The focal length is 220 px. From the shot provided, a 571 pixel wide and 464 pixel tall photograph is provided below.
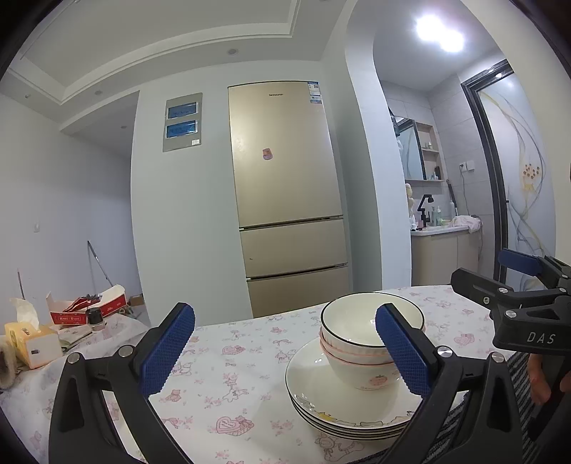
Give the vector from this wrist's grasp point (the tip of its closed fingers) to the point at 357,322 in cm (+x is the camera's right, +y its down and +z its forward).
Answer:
(9.1, 6.9, 12.4)

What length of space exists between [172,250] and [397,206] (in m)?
1.56

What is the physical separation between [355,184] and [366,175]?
0.552 feet

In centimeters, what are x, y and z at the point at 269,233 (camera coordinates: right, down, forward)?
(-7.4, -3.1, 103.3)

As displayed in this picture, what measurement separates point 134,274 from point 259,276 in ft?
9.51

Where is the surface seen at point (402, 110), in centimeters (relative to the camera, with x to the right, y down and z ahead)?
(112.9, -126.6, 162.6)

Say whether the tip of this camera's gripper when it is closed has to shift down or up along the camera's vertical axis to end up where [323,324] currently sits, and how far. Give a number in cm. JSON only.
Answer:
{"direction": "down", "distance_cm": 5.1}

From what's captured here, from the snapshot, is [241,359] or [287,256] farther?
[287,256]

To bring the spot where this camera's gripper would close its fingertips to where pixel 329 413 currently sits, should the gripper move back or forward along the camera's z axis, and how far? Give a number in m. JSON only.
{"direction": "forward", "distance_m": 0.044}

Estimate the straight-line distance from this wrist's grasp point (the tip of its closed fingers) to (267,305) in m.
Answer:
0.97

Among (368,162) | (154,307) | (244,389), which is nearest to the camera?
(244,389)

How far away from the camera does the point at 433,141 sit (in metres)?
1.64

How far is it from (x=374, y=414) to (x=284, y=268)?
896mm

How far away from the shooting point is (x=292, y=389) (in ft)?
0.67

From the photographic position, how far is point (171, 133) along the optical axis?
1.40m

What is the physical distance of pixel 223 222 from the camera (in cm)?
150.4

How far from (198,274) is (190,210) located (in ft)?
1.54

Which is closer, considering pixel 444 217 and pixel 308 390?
pixel 308 390

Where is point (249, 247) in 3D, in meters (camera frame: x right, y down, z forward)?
(-0.168, 0.033, 1.027)

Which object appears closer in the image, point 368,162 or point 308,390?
point 308,390

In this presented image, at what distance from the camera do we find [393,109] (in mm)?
1615

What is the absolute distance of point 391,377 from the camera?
0.17 m

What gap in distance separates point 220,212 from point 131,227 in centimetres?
245.8

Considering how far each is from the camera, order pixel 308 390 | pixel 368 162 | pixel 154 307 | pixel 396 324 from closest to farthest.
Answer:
pixel 396 324 < pixel 308 390 < pixel 368 162 < pixel 154 307

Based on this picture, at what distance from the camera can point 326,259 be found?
3.519ft

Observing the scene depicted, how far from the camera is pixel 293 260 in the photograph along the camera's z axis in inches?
41.41

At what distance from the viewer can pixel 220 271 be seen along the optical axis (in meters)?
1.52
